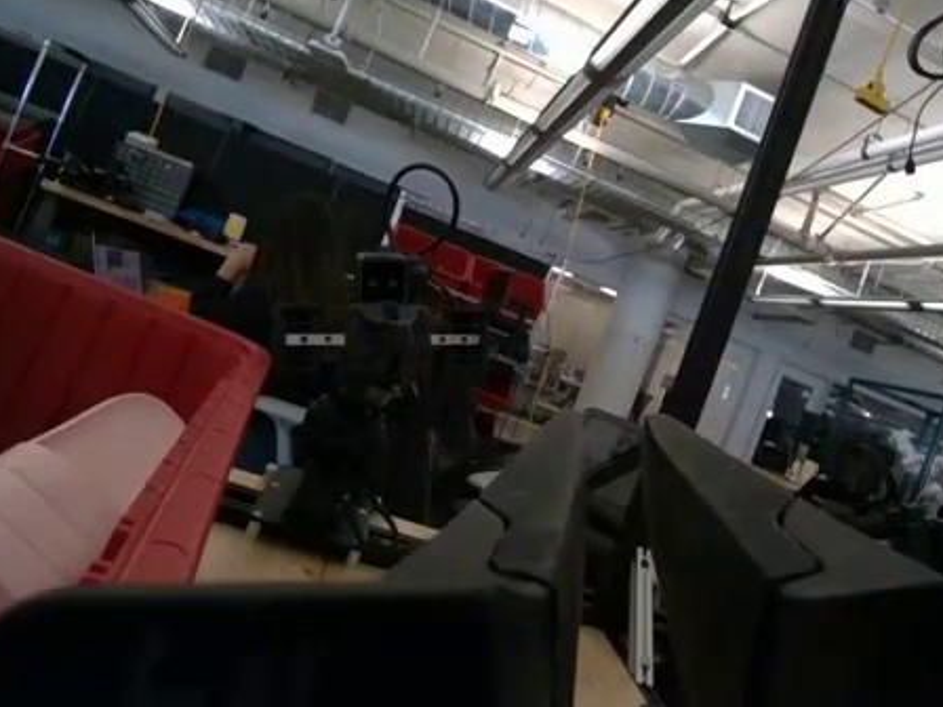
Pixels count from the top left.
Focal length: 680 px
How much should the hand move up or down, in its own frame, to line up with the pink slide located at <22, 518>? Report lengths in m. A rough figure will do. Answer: down by 0.17 m
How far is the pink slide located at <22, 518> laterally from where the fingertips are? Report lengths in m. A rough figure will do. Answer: left by 0.31 m
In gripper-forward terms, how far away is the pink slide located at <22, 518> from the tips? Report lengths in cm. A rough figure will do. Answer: 23 cm
